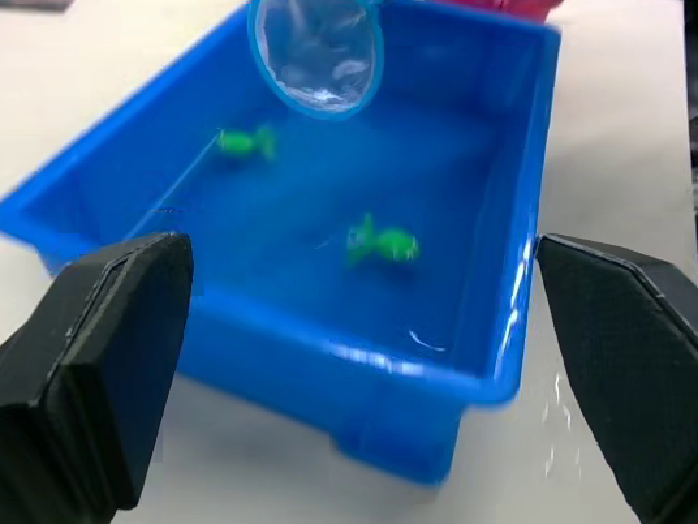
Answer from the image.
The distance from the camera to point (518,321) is 18cm.
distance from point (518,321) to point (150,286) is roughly 14cm
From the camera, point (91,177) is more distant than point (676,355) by 16cm.
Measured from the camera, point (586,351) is 8cm away.
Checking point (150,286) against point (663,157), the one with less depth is point (150,286).
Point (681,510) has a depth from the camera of 6cm.
